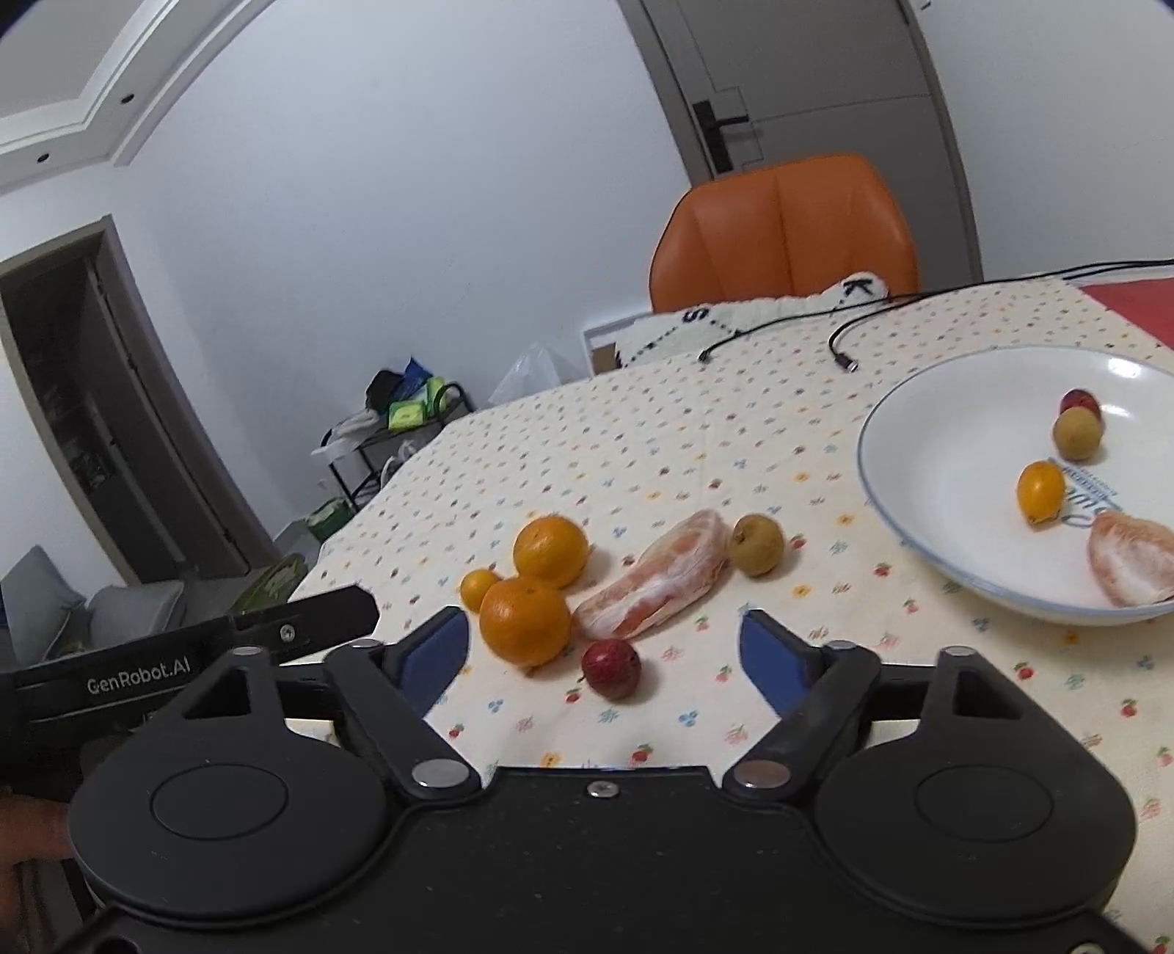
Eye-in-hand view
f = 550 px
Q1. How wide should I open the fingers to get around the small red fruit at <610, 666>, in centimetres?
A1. Approximately 2.3 centimetres.

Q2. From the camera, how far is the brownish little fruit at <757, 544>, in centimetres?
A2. Approximately 22.9 centimetres.

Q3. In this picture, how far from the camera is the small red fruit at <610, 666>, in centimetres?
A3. Approximately 20.0 centimetres.

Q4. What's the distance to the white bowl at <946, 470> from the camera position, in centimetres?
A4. Approximately 23.2 centimetres.

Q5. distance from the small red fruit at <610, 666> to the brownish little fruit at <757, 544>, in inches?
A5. Approximately 3.2 inches.

